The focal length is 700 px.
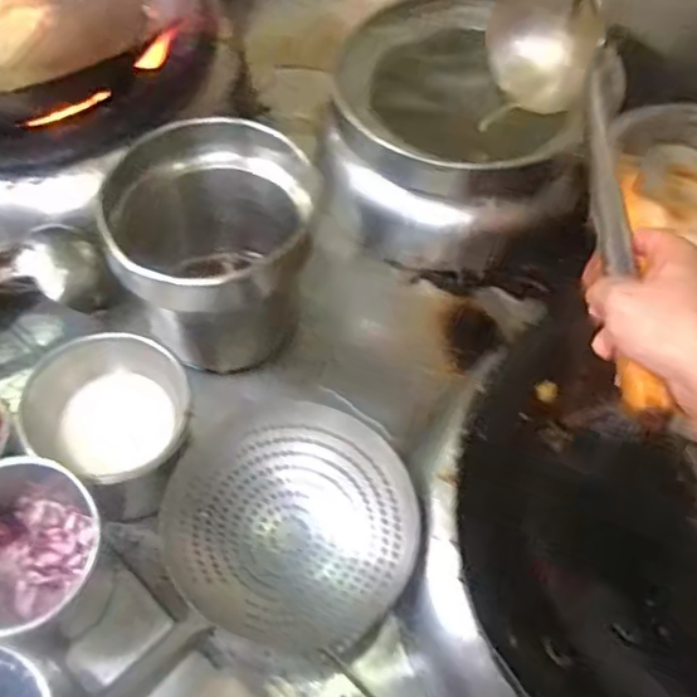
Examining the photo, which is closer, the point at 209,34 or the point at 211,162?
the point at 211,162

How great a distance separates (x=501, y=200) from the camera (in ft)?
2.874

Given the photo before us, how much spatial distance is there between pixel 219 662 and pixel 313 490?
0.190 metres

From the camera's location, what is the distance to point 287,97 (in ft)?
3.962

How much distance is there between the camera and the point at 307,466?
28.32 inches

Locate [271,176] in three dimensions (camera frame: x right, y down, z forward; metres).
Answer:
(-0.085, -0.182, 0.757)

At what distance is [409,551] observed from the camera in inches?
25.47

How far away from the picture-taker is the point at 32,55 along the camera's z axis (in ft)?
2.607

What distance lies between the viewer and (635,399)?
434 mm

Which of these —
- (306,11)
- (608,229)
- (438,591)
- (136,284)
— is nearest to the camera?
(608,229)

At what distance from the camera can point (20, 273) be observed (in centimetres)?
79.9

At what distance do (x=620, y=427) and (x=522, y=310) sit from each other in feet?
0.830

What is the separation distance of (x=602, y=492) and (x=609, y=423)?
0.088 meters

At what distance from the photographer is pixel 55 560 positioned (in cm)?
62.6

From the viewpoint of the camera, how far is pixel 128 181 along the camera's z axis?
74.6 cm

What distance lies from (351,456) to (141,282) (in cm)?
28.2

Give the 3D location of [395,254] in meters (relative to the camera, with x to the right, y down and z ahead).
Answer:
(0.056, -0.118, 0.924)

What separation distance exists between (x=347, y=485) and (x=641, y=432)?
10.61 inches

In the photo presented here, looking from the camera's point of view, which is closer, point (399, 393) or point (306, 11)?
point (399, 393)

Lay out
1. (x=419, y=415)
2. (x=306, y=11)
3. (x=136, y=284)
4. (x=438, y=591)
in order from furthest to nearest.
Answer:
1. (x=306, y=11)
2. (x=419, y=415)
3. (x=136, y=284)
4. (x=438, y=591)

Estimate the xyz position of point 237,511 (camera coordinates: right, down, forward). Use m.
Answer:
(-0.115, 0.167, 0.703)

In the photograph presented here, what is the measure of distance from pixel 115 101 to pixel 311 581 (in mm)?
640
